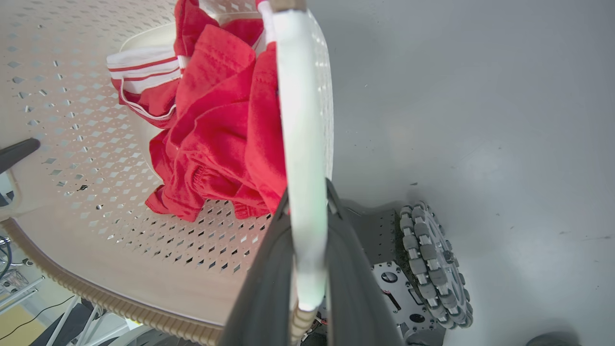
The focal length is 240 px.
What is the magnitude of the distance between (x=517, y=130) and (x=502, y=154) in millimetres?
24

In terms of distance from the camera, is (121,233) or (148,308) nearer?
(148,308)

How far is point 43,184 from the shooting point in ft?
0.723

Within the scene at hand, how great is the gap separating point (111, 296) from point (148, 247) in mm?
54

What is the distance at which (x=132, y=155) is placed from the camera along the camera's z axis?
282 millimetres

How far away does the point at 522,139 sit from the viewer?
21.0cm

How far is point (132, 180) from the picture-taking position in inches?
10.78

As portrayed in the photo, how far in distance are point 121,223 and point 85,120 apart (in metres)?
0.124

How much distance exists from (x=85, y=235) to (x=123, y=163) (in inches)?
3.58

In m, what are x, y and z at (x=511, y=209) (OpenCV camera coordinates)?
(0.212, 0.040, 0.236)

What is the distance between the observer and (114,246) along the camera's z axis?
0.703 ft

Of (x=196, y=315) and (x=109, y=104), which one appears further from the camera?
(x=109, y=104)

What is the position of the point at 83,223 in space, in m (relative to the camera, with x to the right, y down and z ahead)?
(-0.217, 0.052, 0.225)

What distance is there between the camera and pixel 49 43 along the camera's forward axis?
8.35 inches

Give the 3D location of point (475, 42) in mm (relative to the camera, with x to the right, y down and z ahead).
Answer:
(145, -109, 196)

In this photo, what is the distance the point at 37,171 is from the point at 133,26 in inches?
6.78

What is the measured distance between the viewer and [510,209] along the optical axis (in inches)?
9.32

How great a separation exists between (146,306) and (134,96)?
22.1 cm

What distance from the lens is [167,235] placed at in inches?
8.91

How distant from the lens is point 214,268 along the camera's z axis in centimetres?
19.2
